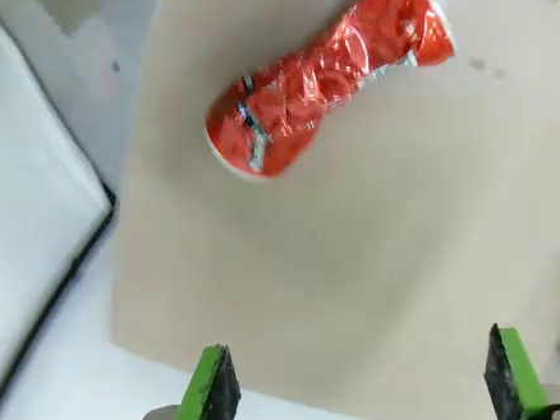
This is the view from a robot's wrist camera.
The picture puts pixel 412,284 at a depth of 309 mm.
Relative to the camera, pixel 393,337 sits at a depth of 338 mm.
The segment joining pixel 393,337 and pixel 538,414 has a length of 257 mm.
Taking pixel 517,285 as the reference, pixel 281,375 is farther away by 74 mm.
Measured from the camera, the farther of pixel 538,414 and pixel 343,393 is pixel 343,393.
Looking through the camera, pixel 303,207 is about 287 mm away.
